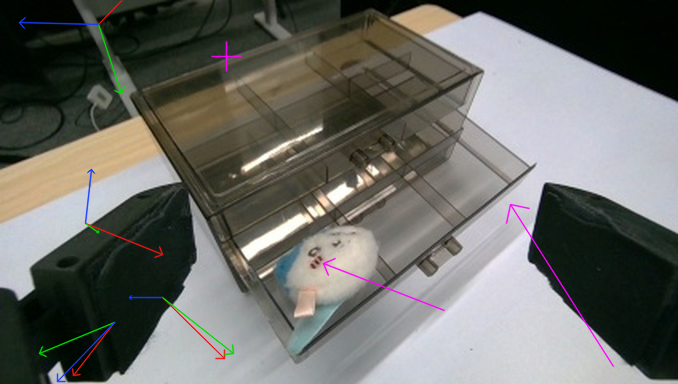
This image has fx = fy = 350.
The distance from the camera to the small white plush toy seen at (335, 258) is 196 millimetres.
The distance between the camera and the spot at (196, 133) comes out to 220 millimetres.
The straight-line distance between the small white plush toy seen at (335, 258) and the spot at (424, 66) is 176 millimetres.
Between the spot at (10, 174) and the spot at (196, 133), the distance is 269 millimetres.
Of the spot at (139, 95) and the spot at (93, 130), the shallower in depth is the spot at (139, 95).
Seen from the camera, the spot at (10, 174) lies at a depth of 345 millimetres.
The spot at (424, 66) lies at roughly 278 millimetres from the camera.
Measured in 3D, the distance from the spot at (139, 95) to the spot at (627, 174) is 454 millimetres.
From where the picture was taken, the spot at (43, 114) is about 1260 millimetres away.
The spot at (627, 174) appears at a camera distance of 355 millimetres.
